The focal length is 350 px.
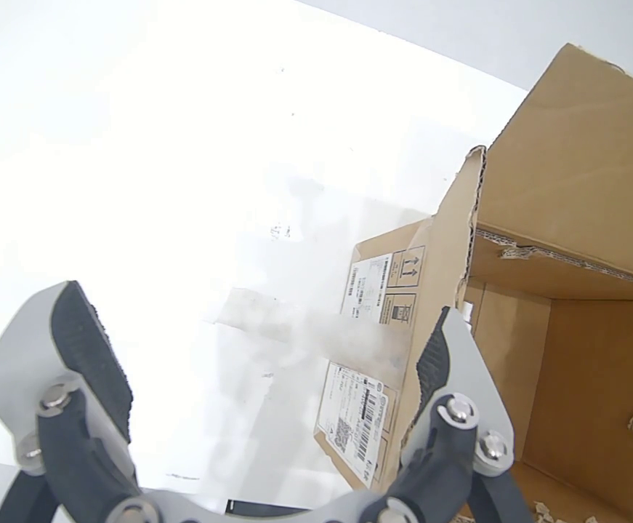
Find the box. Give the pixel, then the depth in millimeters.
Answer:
(598,372), 419 millimeters

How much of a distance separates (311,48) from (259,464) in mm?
499

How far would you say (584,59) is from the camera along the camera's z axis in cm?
21.1

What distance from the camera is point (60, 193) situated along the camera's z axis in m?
0.337

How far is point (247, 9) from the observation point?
0.417 meters

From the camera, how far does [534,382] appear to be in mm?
484

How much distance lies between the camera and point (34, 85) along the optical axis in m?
0.337

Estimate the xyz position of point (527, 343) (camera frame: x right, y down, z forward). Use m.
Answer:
(0.279, 0.109, 0.485)

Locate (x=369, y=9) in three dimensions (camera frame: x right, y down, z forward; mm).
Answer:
(67, -320, 467)

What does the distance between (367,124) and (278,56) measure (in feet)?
0.436

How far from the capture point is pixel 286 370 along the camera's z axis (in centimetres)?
39.6

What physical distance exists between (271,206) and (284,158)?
59 mm

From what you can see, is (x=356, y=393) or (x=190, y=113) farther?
(x=190, y=113)

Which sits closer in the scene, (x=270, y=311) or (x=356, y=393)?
(x=356, y=393)

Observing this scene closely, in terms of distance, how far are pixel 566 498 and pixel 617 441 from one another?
0.268 feet

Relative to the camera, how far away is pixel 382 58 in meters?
0.464

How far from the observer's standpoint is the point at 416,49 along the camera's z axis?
48.0cm

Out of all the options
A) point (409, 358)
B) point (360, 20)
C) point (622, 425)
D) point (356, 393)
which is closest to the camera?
point (409, 358)
